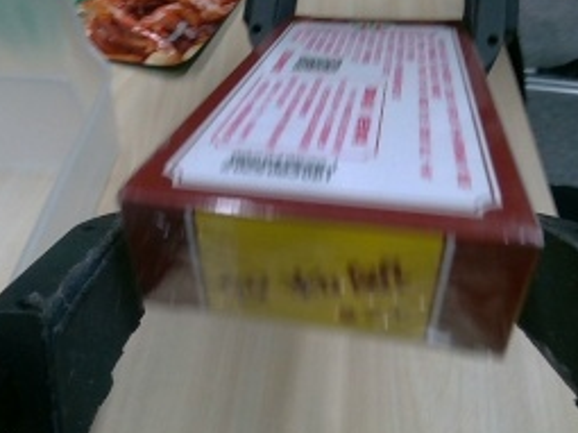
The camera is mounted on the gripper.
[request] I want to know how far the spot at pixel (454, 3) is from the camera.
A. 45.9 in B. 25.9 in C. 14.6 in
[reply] C
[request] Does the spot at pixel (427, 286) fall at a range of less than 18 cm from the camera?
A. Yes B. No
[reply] A
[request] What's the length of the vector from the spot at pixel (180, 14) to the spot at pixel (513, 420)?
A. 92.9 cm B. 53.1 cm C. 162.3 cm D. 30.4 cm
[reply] D
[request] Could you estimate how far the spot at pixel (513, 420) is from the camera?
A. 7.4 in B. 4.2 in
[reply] A
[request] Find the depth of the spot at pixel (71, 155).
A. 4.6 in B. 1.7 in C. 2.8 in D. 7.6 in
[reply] D
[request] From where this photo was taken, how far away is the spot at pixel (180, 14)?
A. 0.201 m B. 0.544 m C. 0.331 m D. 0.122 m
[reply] C
